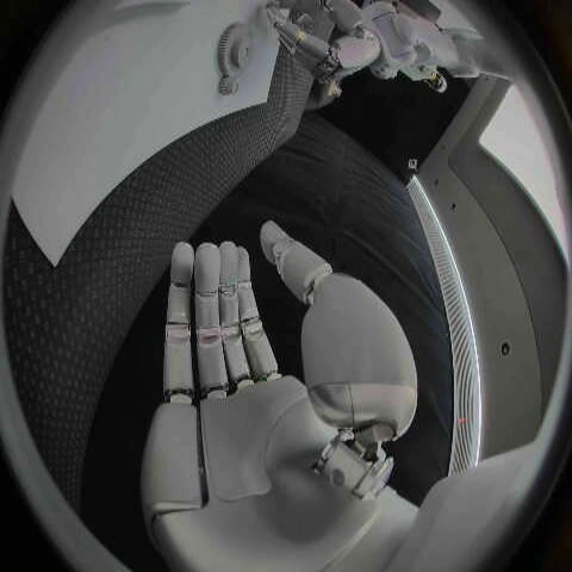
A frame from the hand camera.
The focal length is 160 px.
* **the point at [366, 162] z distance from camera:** 1.54m.
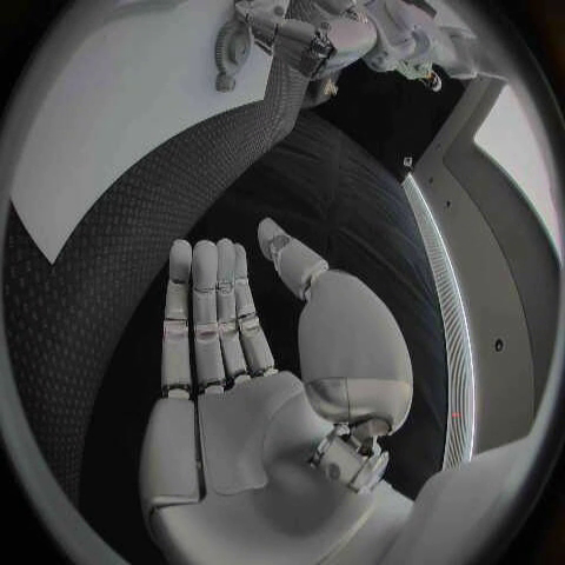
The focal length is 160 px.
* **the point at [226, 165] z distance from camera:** 0.27m.
